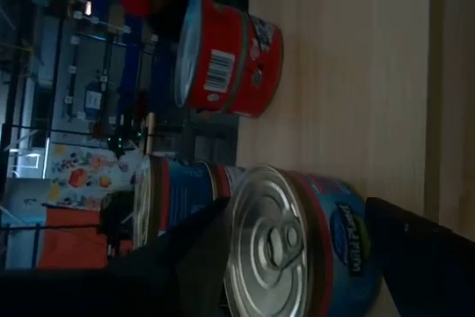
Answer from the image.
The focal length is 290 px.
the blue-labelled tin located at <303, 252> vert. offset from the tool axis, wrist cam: 13 millimetres down
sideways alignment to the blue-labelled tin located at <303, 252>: 1 millimetre left
